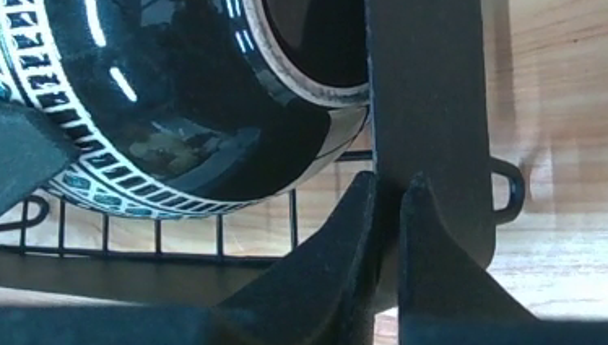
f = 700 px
Query: From where this photo was taken, how far away is pixel (509, 275)? No need to be exact.
Result: 0.20 metres
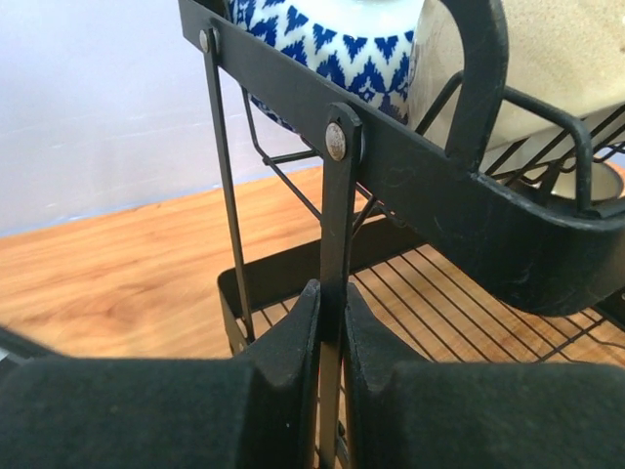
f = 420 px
Query: From where this photo was taken, how far away is pixel (66, 110)? No need to be exact.
Result: 0.41 metres
